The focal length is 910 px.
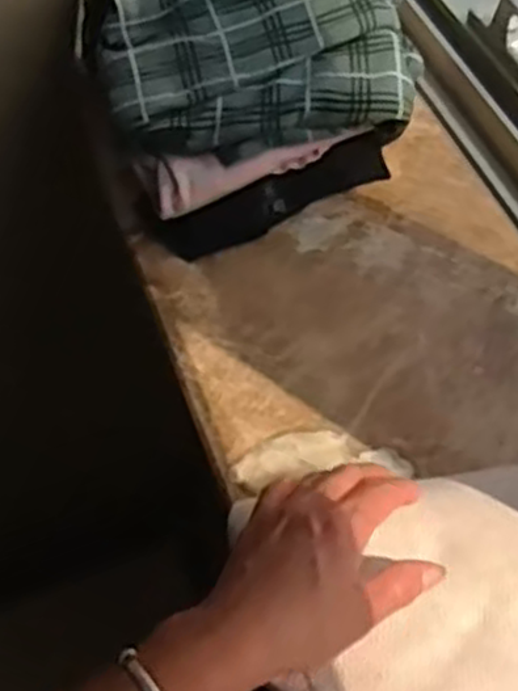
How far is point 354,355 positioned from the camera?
658 mm

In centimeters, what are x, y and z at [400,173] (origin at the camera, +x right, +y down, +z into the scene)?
(11.7, -14.2, 74.1)

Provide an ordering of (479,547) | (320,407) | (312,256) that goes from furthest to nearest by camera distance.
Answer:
(312,256), (320,407), (479,547)

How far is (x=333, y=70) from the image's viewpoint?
0.691 meters

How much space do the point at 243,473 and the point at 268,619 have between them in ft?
0.609

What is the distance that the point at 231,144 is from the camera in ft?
2.261

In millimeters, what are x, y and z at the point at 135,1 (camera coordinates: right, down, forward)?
(-101, -284, 743)

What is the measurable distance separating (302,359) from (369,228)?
0.429 feet

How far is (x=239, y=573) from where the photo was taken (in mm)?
459

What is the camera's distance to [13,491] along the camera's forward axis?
195.6 centimetres

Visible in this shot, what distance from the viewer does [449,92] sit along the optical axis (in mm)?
748

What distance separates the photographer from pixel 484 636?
1.690 ft

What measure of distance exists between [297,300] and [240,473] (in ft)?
0.471

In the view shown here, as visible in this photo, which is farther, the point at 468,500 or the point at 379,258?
the point at 379,258

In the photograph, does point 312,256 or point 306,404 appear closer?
point 306,404

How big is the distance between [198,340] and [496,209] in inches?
10.14

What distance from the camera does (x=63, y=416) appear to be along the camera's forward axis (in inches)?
74.37

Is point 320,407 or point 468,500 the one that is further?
point 320,407

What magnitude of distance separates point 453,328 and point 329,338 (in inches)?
3.56

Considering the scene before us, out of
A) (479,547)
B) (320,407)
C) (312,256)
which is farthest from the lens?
(312,256)

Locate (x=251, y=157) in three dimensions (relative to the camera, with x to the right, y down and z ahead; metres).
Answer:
(-0.006, -0.145, 0.697)

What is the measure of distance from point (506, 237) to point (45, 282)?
44.88 inches

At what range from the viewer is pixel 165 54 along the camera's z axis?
0.719 metres
